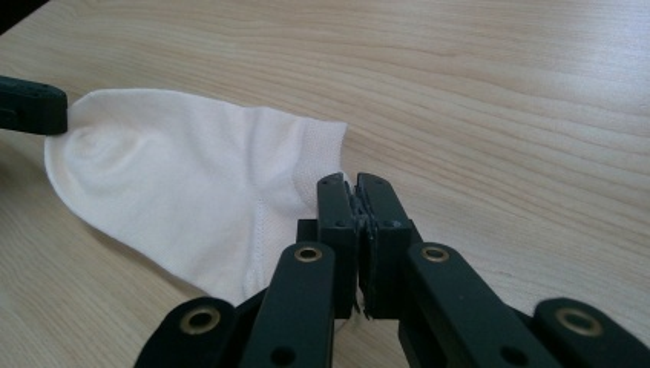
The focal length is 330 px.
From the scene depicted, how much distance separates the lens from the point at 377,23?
22.1 cm

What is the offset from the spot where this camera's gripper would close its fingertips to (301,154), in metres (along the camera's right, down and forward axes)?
(-0.020, -0.023, 0.048)

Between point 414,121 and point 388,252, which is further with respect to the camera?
point 414,121

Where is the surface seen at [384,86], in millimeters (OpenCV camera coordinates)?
(34, -56, 189)

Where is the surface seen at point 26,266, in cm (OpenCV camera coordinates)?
(-16.3, 4.5, 18.1)

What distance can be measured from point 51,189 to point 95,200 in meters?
0.06

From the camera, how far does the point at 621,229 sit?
0.12 metres

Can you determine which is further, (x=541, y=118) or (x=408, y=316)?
(x=541, y=118)

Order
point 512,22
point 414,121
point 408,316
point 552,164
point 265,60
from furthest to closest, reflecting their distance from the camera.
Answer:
point 265,60 > point 512,22 > point 414,121 > point 552,164 > point 408,316

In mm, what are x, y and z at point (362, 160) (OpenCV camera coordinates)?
(19, -12, 166)

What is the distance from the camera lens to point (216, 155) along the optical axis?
17.8cm

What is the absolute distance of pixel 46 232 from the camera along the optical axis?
19.1 cm

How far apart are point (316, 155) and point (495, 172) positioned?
8.0cm

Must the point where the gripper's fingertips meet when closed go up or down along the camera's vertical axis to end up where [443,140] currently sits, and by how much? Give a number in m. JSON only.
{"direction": "up", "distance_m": 0.030}

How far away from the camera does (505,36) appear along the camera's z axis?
18.8cm

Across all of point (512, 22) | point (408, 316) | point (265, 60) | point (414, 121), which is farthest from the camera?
point (265, 60)

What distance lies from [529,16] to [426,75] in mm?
73

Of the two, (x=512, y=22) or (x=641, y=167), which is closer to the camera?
(x=641, y=167)

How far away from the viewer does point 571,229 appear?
126mm

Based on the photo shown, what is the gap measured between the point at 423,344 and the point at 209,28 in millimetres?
282

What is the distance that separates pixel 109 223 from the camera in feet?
0.57

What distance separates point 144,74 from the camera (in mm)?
256

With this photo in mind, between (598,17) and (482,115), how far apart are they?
0.09 meters

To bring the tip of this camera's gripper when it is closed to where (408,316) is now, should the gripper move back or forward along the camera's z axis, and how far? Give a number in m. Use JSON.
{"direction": "back", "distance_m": 0.037}

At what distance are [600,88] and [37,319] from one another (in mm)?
292

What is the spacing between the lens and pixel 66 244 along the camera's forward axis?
0.598ft

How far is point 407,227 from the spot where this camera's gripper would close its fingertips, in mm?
37
